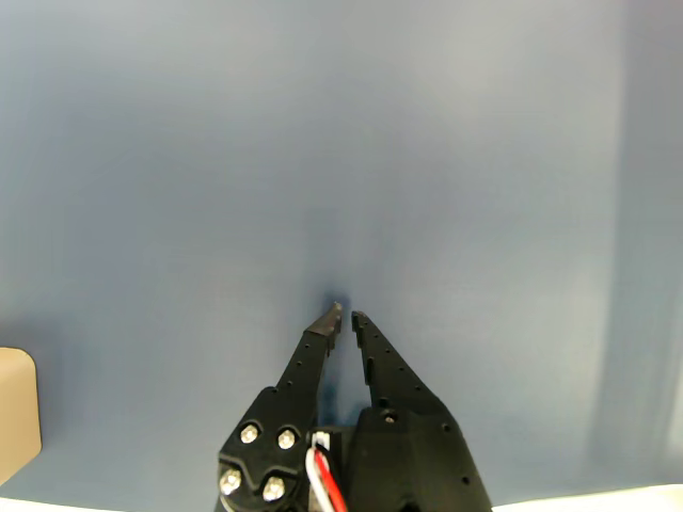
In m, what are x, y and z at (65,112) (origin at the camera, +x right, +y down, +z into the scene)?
(-0.146, -0.078, 0.140)

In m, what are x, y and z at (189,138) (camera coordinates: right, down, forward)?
(-0.081, -0.066, 0.146)

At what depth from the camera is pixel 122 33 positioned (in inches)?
5.44

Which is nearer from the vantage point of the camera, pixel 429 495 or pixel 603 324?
pixel 429 495

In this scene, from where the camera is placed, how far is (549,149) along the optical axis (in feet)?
0.491

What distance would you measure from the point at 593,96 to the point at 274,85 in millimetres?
183

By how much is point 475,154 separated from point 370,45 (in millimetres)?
83

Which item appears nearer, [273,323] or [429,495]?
[429,495]

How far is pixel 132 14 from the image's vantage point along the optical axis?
0.140 metres

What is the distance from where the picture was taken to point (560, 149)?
15.0 cm

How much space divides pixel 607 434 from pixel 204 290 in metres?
0.268

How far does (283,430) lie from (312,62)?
0.170m

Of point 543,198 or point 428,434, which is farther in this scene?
point 543,198

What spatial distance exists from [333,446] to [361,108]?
0.505ft

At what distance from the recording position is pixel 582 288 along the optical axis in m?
0.156

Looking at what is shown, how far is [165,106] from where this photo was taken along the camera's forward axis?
14.2cm

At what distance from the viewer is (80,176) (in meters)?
0.143

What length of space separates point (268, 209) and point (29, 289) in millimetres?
146

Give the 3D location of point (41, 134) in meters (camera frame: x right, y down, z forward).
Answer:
(-0.161, -0.067, 0.141)

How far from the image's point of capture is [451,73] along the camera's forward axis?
14.5cm

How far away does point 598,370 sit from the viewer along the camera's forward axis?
161 mm
